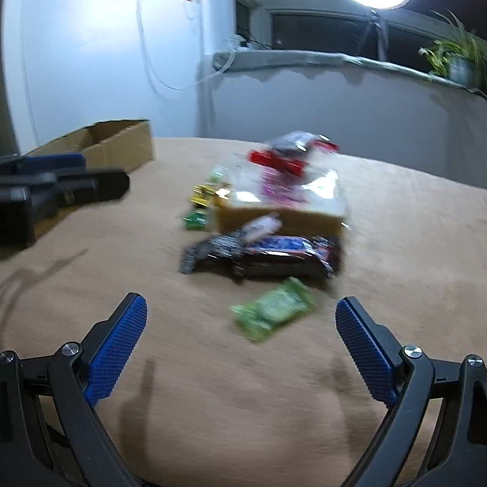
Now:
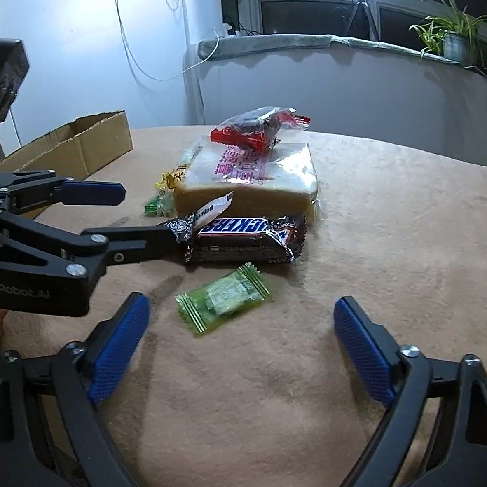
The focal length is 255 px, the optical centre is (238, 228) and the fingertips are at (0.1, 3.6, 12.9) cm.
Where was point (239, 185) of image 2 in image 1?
[280, 206]
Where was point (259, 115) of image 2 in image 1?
[295, 140]
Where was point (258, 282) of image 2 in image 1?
[305, 294]
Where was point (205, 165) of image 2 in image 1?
[247, 185]
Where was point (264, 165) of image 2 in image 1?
[299, 188]
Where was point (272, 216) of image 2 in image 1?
[310, 236]
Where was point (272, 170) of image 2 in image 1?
[307, 193]
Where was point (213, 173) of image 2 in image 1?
[254, 193]
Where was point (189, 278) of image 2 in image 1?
[238, 290]
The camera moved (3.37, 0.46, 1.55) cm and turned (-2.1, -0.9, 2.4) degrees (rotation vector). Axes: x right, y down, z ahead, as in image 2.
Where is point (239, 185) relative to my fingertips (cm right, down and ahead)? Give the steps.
Same point in image 1: (280, 206)
Lens distortion: small
Corrected for the turn = (280, 206) rotated by (2.1, 0.9, -2.4) degrees = (283, 195)
Shift in x = 283 − 239 = 44 px
Pixels from centre = 283 − 238 = 45 px
Depth = (focal length × move right − pixels from centre × move ahead) ÷ shift = (255 × 3.37 − 45 × 1.55) ÷ 44 = (859.35 − 69.75) ÷ 44 = 789.6 ÷ 44 = 17.9 cm
Right of the camera = (x − centre x) × depth ÷ focal length = (239 − 238) × 17.9 ÷ 255 = 0.1 cm
Down from the camera = (y − centre y) × depth ÷ focal length = (185 − 228) × 17.9 ÷ 255 = -3.0 cm
From the fingertips = (right, down, depth) − fingertips = (0.1, -3.0, 17.9) − (0.1, 3.6, 12.9) = (0.0, -6.6, 5.0) cm
Is that point where the fingertips would close? no
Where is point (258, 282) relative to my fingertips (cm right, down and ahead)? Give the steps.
Same point in image 1: (305, 294)
Lens distortion: small
Corrected for the turn = (305, 294) rotated by (2.1, 0.9, -2.4) degrees = (311, 281)
Shift in x = 311 − 258 = 53 px
Pixels from centre = 311 − 238 = 73 px
Depth = (focal length × move right − pixels from centre × move ahead) ÷ shift = (255 × 3.37 − 73 × 1.55) ÷ 53 = (859.35 − 113.15) ÷ 53 = 746.2 ÷ 53 = 14.1 cm
Right of the camera = (x − centre x) × depth ÷ focal length = (258 − 238) × 14.1 ÷ 255 = 1.1 cm
Down from the camera = (y − centre y) × depth ÷ focal length = (282 − 228) × 14.1 ÷ 255 = 3.0 cm
From the fingertips = (right, down, depth) − fingertips = (1.1, 3.0, 14.1) − (0.1, 3.6, 12.9) = (1.0, -0.6, 1.2) cm
Is that point where the fingertips would close? maybe
